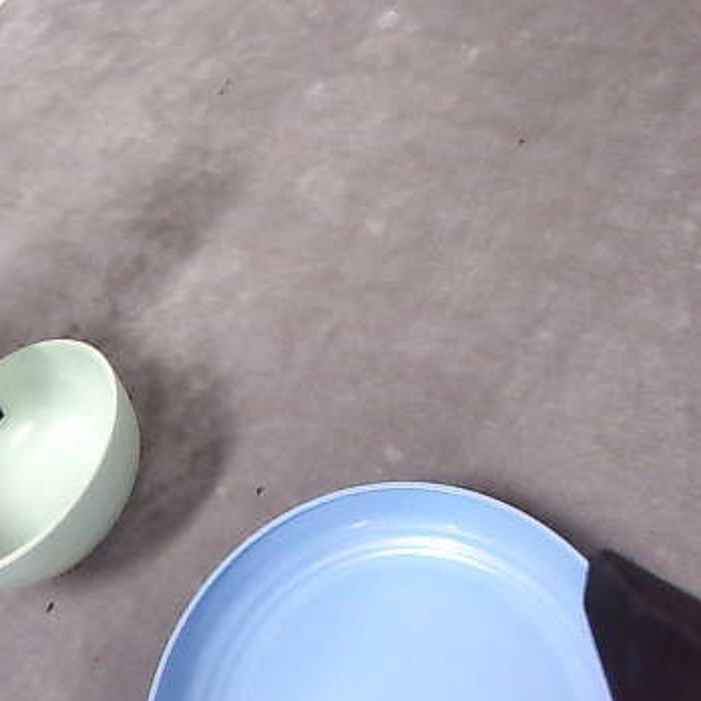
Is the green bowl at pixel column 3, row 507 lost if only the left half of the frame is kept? no
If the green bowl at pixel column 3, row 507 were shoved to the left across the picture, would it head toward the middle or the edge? the edge
